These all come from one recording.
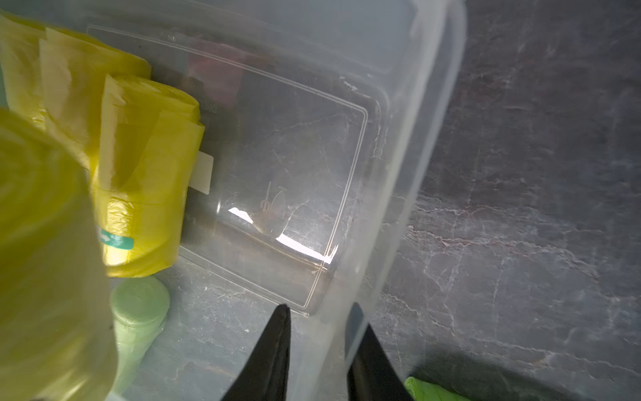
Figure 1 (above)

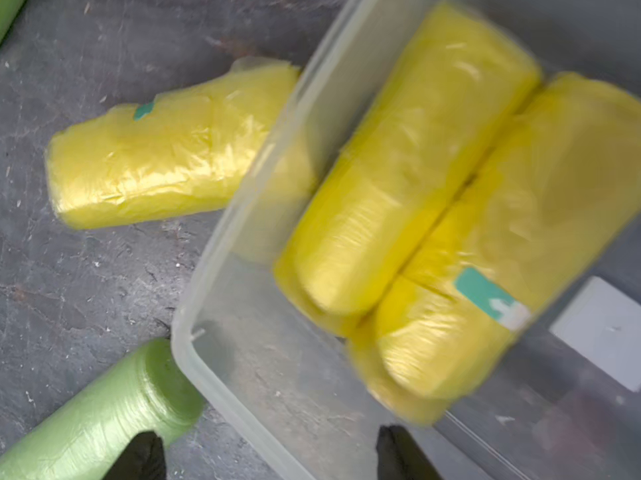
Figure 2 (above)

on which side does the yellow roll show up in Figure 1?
left

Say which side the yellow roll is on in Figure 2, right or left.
right

